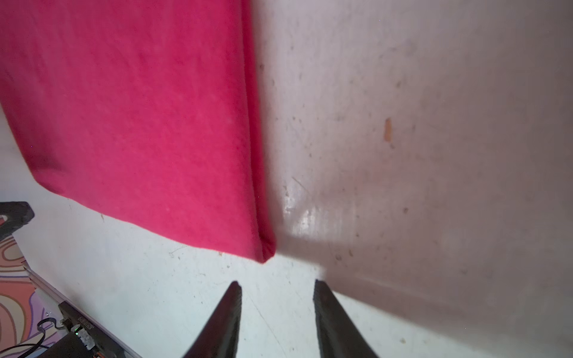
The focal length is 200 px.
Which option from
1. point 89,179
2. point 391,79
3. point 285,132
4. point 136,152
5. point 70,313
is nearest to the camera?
point 391,79

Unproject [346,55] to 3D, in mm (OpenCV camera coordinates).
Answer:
(23, -37, 66)

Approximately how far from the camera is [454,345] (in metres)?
0.081

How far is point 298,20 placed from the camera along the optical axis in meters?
0.068

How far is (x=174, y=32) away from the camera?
0.078m

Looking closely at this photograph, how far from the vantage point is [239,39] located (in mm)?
73

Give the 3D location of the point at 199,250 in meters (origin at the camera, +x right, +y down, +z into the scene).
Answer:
(-0.053, 0.046, 0.136)

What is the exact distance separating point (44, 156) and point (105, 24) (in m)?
0.181

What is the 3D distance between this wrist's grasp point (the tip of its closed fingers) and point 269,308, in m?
0.040

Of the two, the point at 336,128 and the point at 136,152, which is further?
the point at 136,152

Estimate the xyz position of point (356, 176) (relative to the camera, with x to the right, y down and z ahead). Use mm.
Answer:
(30, 0, 77)

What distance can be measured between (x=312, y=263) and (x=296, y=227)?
19 millimetres

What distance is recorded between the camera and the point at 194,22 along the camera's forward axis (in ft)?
0.243

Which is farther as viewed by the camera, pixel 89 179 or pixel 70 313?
pixel 70 313

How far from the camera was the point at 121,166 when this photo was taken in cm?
13.1

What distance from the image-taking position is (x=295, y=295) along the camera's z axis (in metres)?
0.111

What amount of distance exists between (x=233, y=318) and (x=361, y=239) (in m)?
0.058

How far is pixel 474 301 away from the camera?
0.238 ft

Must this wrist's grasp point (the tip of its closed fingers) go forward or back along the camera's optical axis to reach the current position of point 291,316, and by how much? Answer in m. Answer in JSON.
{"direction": "forward", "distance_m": 0.024}

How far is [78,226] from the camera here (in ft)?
0.758

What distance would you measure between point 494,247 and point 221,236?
0.114 metres

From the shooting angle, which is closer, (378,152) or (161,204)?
(378,152)

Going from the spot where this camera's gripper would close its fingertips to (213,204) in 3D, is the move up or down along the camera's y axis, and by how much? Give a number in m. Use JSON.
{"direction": "up", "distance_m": 0.037}

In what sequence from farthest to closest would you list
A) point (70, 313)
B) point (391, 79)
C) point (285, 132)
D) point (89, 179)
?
point (70, 313)
point (89, 179)
point (285, 132)
point (391, 79)

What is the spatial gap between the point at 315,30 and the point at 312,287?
0.349ft

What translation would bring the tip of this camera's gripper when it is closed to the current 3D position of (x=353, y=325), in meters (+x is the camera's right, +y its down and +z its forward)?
(0.026, -0.005, -0.028)

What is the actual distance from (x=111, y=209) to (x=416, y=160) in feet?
0.678
